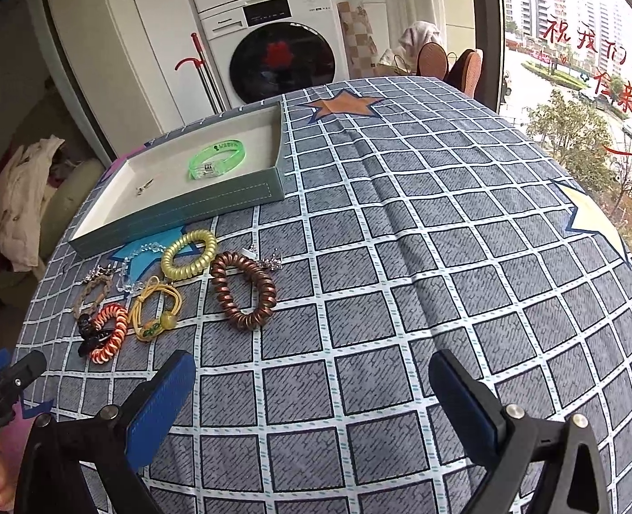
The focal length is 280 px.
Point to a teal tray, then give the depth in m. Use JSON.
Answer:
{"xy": [192, 204], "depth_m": 0.242}

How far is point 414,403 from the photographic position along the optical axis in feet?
0.41

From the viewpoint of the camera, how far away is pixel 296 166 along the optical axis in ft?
0.95

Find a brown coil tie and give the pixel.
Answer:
(242, 290)

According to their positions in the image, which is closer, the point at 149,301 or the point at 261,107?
the point at 149,301

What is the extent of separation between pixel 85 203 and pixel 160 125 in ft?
2.35

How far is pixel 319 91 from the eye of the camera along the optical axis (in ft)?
1.53

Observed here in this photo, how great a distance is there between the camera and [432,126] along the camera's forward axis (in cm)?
30.8

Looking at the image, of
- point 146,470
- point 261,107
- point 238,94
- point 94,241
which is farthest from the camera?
point 238,94

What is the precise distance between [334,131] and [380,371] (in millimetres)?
295

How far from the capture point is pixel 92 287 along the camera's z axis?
0.764ft

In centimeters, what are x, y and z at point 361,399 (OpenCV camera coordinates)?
(2.4, 7.5, 13.2)

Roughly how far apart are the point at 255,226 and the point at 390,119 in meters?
0.25

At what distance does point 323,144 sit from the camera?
31.3 centimetres

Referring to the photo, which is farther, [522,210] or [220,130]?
[220,130]

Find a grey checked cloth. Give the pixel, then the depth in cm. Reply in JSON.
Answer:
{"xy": [408, 259], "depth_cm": 18.7}

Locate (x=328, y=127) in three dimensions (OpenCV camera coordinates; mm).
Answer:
(17, -174, 344)

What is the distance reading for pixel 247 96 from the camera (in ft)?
3.81

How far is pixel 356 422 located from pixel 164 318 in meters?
0.15

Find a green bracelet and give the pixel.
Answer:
(217, 159)

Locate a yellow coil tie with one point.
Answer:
(190, 254)

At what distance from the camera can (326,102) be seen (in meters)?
0.42
